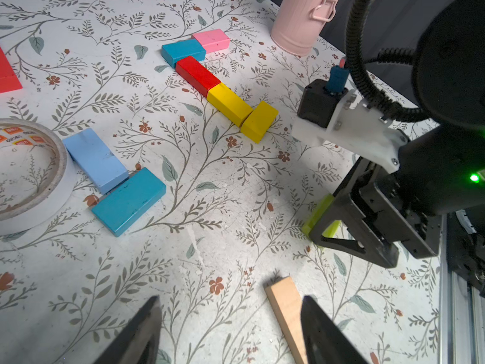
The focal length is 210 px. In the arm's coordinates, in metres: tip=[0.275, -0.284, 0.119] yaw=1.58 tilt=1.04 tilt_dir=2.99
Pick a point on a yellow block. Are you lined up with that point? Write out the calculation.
Yellow block: at (223, 98)
Spot straight below the gripper: (198, 315)
Error right in the image ≈ 0.012 m
Error up in the image ≈ 0.240 m
Image right, in the arm's axes = (cos(yaw), sin(yaw)) = (cos(1.58), sin(1.58)) = (-0.009, 1.000)
Image up, in the arm's axes = (-sin(yaw), cos(yaw)) = (-1.000, -0.009)
Move = error right × image right + error up × image up = 0.012 × (-0.009, 1.000) + 0.240 × (-1.000, -0.009) = (-0.240, 0.010) m
Target = tip + move = (0.275, -0.284) + (-0.240, 0.010) = (0.035, -0.274) m
Length of the move = √((-0.240)² + 0.010²) = 0.240 m
Lined up (within 0.02 m)? 0.240 ≥ 0.02, so no
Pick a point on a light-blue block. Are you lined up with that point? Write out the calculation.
Light-blue block: at (92, 153)
Spot straight below the gripper: (198, 315)
Error right in the image ≈ -0.113 m
Error up in the image ≈ 0.124 m
Image right, in the arm's axes = (cos(yaw), sin(yaw)) = (cos(1.58), sin(1.58)) = (-0.009, 1.000)
Image up, in the arm's axes = (-sin(yaw), cos(yaw)) = (-1.000, -0.009)
Move = error right × image right + error up × image up = -0.113 × (-0.009, 1.000) + 0.124 × (-1.000, -0.009) = (-0.123, -0.114) m
Target = tip + move = (0.275, -0.284) + (-0.123, -0.114) = (0.152, -0.398) m
Length of the move = √((-0.123)² + (-0.114)²) = 0.168 m
Lined up (within 0.02 m)? 0.168 ≥ 0.02, so no
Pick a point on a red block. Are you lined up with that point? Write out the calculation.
Red block: at (197, 76)
Spot straight below the gripper: (198, 315)
Error right in the image ≈ -0.025 m
Error up in the image ≈ 0.268 m
Image right, in the arm's axes = (cos(yaw), sin(yaw)) = (cos(1.58), sin(1.58)) = (-0.009, 1.000)
Image up, in the arm's axes = (-sin(yaw), cos(yaw)) = (-1.000, -0.009)
Move = error right × image right + error up × image up = -0.025 × (-0.009, 1.000) + 0.268 × (-1.000, -0.009) = (-0.268, -0.027) m
Target = tip + move = (0.275, -0.284) + (-0.268, -0.027) = (0.007, -0.311) m
Length of the move = √((-0.268)² + (-0.027)²) = 0.269 m
Lined up (within 0.02 m)? 0.269 ≥ 0.02, so no
